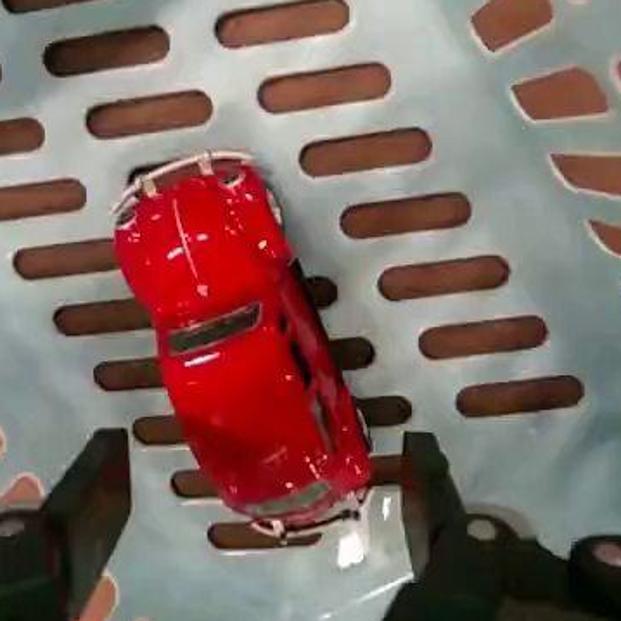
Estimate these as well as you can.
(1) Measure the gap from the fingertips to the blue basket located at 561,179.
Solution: Around 10.2 centimeters, I'd say.
